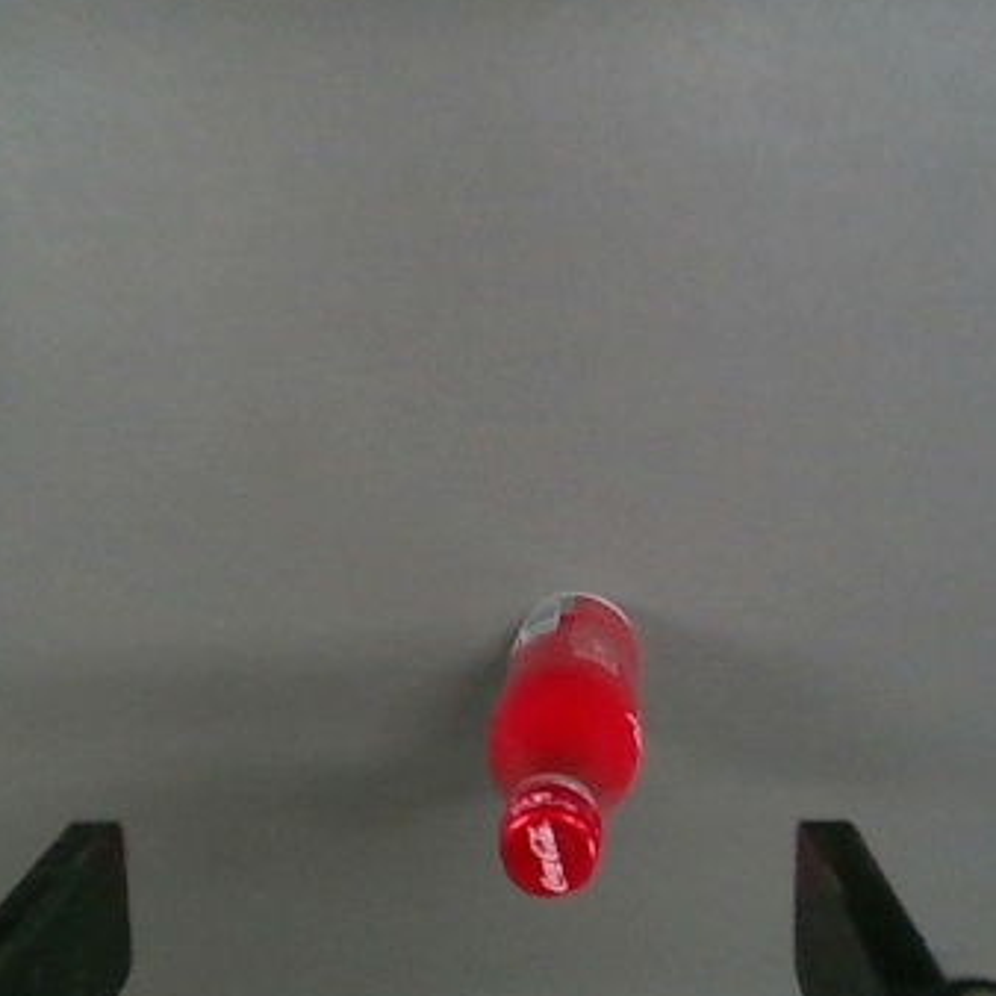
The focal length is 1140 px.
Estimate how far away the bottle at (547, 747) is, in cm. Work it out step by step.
Actual span ≈ 5.0 cm
Edges: (487, 747), (640, 747)
Span in the image = 640 - 487 = 153 px
Depth = focal length × actual span / span in the image = 1140 × 5.0 / 153 = 37.3 cm
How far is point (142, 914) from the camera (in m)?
0.512
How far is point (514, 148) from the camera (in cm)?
46.2
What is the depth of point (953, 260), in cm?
45.5
